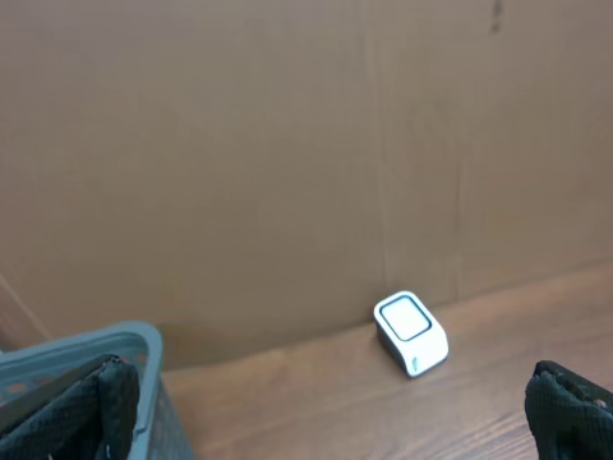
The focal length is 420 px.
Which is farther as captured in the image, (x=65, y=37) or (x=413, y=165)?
(x=413, y=165)

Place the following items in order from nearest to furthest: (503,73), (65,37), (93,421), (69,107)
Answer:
1. (93,421)
2. (65,37)
3. (69,107)
4. (503,73)

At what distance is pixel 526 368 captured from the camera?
0.70 metres

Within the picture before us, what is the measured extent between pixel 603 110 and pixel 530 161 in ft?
0.46

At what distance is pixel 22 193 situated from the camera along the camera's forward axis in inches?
24.33

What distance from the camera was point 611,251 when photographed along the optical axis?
854 millimetres

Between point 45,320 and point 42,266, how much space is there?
0.12 metres

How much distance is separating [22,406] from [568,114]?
2.612 ft

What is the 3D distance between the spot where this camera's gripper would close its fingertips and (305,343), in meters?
0.78

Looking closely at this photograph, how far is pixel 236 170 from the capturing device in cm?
64.1

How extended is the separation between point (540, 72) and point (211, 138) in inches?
20.10

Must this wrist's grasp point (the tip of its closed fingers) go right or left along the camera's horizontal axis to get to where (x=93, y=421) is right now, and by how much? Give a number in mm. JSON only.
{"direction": "left", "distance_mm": 47}

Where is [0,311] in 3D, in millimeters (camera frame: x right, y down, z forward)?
(-520, 138, 724)

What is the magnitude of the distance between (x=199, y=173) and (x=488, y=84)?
45.9 centimetres

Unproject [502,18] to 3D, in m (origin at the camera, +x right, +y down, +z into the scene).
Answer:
(0.276, -0.298, 0.568)

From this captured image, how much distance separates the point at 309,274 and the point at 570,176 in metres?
0.51

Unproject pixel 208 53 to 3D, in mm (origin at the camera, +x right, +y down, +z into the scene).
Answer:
(-127, -231, 546)

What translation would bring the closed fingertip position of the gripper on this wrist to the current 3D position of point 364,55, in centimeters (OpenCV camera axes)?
(7.8, -27.6, 47.8)

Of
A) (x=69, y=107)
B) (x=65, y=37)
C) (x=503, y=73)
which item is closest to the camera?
(x=65, y=37)

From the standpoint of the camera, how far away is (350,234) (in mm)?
733

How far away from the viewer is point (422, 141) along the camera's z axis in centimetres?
65.4

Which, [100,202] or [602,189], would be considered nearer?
[100,202]

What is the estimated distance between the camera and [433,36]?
22.44 inches

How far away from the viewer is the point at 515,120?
0.66m

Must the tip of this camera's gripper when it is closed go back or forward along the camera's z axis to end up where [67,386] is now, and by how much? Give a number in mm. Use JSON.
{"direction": "back", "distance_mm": 17}

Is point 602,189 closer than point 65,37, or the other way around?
point 65,37

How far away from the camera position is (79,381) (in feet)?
0.27
